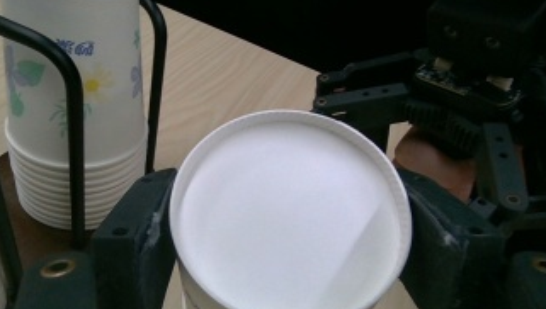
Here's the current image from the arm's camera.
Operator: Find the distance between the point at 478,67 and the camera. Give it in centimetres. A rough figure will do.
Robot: 18 centimetres
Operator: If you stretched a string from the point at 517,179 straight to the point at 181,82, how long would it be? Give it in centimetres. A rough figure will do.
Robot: 31 centimetres
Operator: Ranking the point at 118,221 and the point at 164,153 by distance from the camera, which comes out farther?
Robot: The point at 164,153
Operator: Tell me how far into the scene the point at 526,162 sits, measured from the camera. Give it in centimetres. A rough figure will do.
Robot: 18 centimetres
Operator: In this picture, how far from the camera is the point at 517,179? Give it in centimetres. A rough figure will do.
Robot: 15 centimetres
